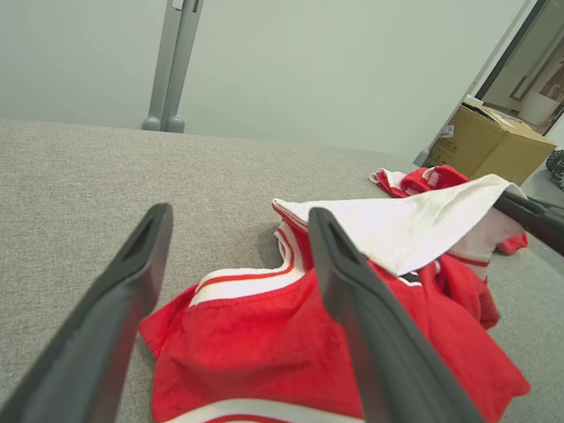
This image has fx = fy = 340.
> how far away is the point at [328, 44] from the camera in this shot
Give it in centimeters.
Roughly 76.8cm from the viewpoint.
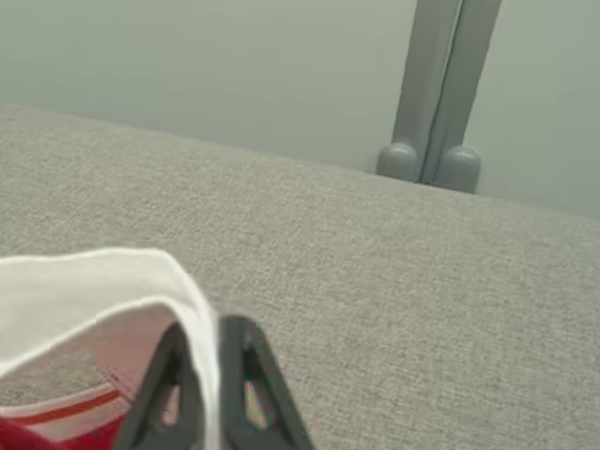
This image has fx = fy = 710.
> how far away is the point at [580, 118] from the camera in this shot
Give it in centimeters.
Roughly 65.1cm from the viewpoint.
